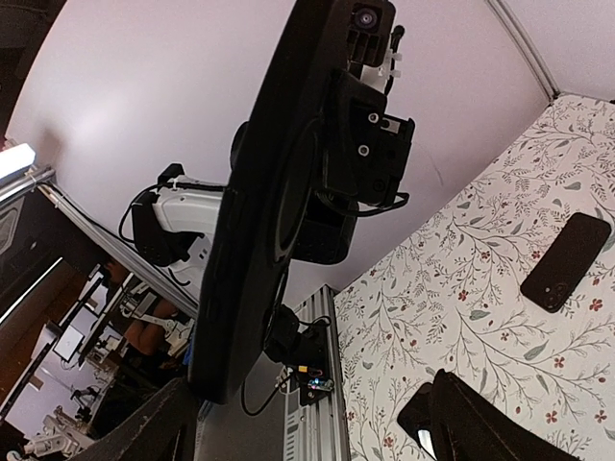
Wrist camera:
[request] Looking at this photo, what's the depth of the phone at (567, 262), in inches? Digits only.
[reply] 12.9
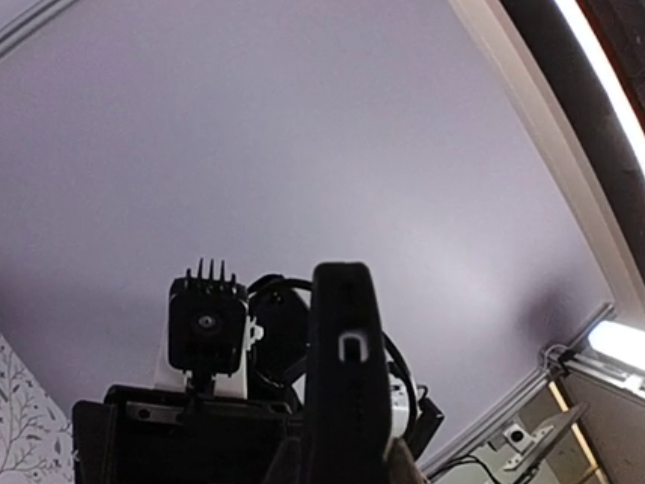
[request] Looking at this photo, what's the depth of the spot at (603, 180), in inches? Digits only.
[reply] 104.7
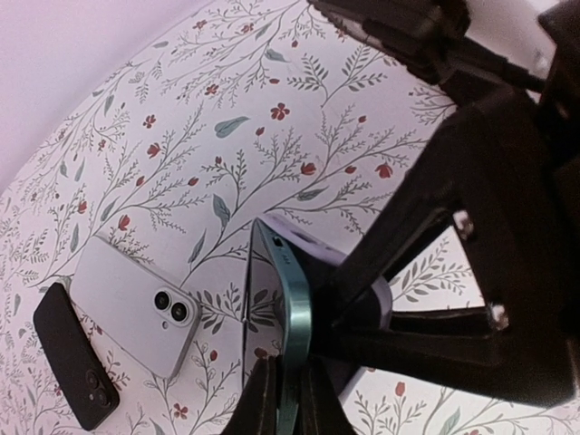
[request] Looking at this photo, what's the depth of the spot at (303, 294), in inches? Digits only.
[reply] 3.3
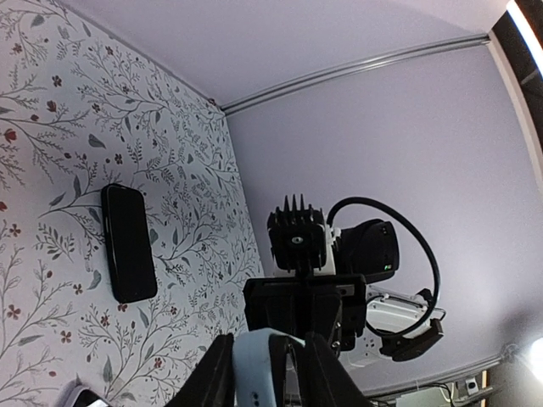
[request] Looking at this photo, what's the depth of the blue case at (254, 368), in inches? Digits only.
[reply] 2.9
